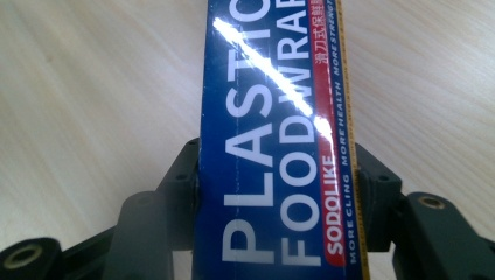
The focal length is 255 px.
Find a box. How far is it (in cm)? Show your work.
Pixel: (275, 117)
Opposite edges: (200, 140), (351, 140)
Apparent span = 351 − 200 = 151 px
True span ≈ 4.1 cm
Distance from the camera = focal length × true span / apparent span = 255 × 4.1 / 151 = 6.9 cm
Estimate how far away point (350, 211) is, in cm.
6.0
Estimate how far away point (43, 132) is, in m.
0.18
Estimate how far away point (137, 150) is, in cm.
17.9
